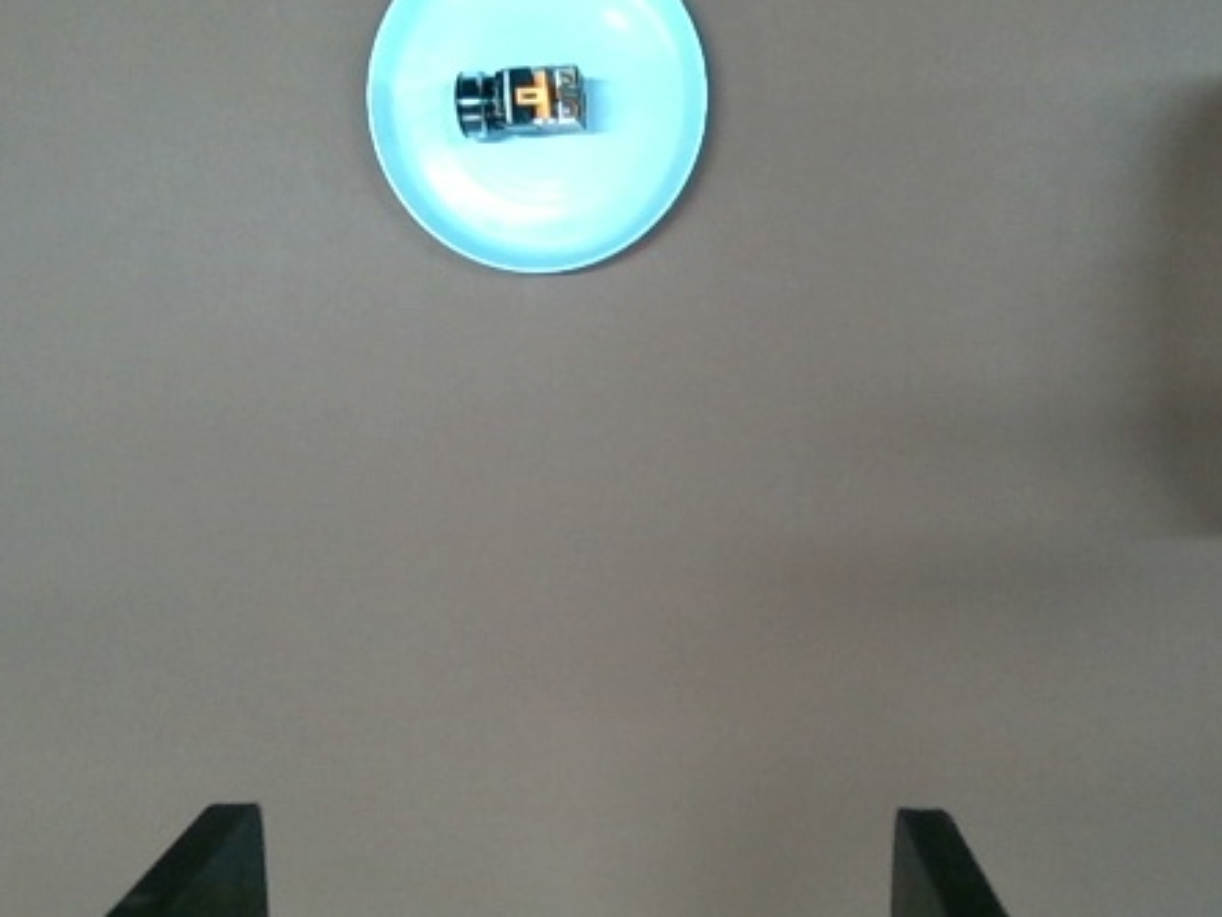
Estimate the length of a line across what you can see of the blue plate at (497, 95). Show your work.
Physical span ≈ 18.4 cm
Opposite edges: (367, 95), (705, 95)
Span in pixels = 705 - 367 = 338 px
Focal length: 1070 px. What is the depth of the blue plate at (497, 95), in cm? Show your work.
Depth = focal length · physical span / span in pixels = 1070 · 18.4 / 338 = 58.2 cm
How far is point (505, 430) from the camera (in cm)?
62.3
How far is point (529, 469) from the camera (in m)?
0.63
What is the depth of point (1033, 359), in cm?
60.3
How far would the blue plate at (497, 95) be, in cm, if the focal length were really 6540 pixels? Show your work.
Depth = focal length · physical span / span in pixels = 6540 · 18.4 / 338 = 356.0 cm
